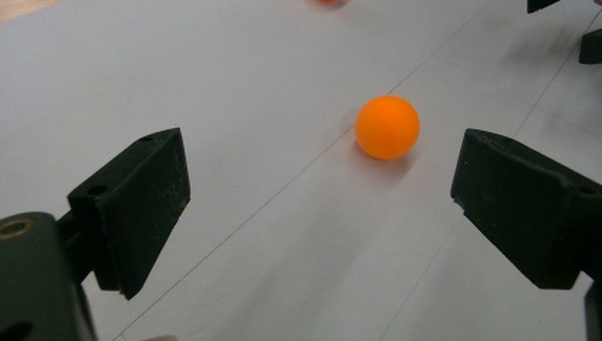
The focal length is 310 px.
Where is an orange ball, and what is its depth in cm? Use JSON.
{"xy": [388, 122], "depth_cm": 18.0}
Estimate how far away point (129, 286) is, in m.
0.069
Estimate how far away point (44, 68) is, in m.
0.243
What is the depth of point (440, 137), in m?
0.223
